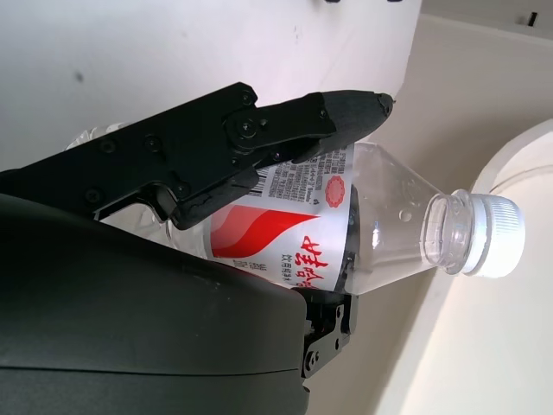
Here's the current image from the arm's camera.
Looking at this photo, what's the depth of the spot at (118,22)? Looks like 6.4 in.
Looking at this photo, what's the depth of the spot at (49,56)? Looks like 5.7 in.
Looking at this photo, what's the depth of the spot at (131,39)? Looks like 6.8 in.
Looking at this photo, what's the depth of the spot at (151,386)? Looks like 2.3 in.
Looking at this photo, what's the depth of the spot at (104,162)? Looks like 2.8 in.
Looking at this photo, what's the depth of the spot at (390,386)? Looks like 25.4 in.
